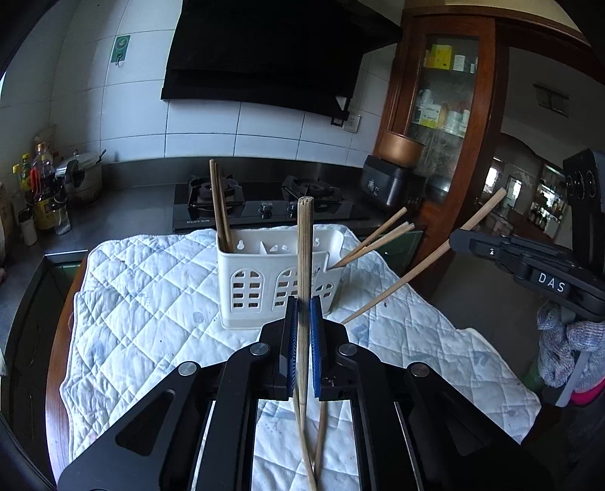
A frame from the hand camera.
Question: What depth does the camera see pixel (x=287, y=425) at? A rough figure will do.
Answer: Pixel (x=287, y=425) sits 9 inches from the camera.

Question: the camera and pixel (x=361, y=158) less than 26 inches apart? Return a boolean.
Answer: false

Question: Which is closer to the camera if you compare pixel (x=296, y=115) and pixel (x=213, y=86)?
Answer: When pixel (x=296, y=115) and pixel (x=213, y=86) are compared by distance to the camera, the closer is pixel (x=213, y=86).

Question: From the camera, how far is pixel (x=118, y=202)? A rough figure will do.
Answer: Pixel (x=118, y=202) sits 26 inches from the camera.

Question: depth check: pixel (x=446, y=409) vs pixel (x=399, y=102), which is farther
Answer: Comparing pixel (x=399, y=102) and pixel (x=446, y=409), the more distant object is pixel (x=399, y=102).

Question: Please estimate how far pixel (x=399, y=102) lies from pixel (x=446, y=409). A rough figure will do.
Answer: The distance separating pixel (x=399, y=102) and pixel (x=446, y=409) is roughly 59 inches.

